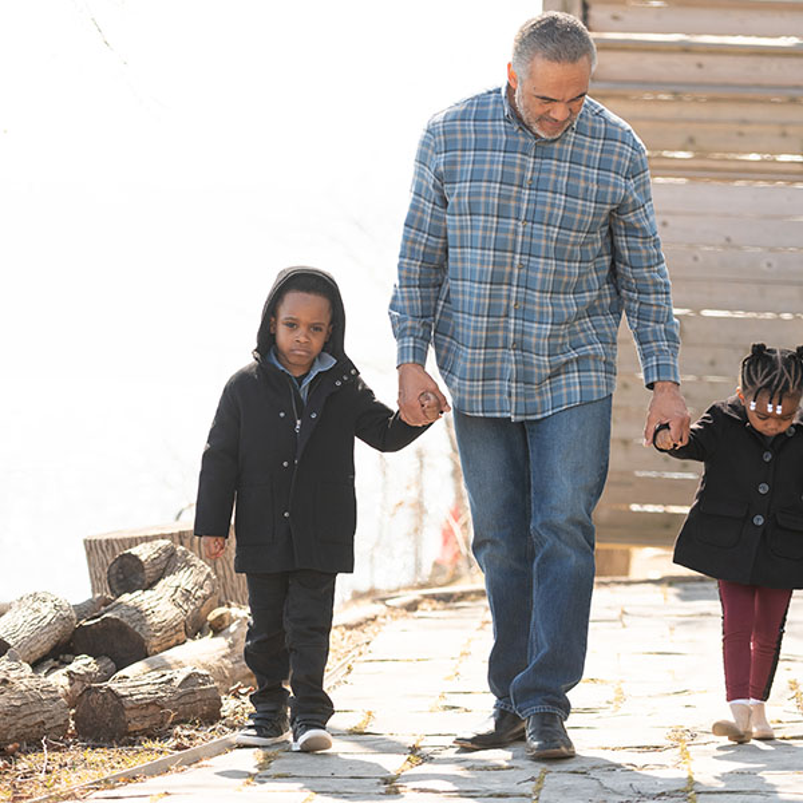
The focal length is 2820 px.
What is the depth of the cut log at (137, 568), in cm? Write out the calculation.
Endpoints: (106, 577), (175, 552)
True span ≈ 32.5 cm
Span in pixels = √((175 - 106)² + (577 - 552)²) = 73 px
Distance = focal length · true span / span in pixels = 2820 · 32.5 / 73 = 1255.5 cm
